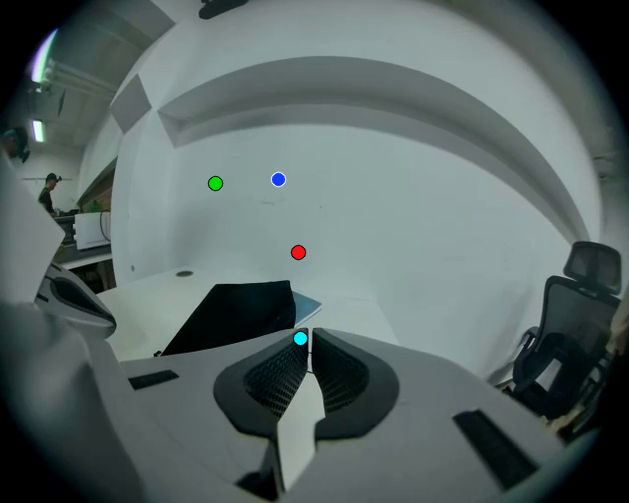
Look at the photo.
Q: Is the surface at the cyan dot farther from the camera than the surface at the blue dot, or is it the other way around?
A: Probably the surface at the blue dot.
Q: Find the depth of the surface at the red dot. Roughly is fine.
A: The depth is 18 in.
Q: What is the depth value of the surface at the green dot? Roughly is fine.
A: I'd estimate 18 in.
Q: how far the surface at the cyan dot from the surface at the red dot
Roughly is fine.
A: About 16 in apart.
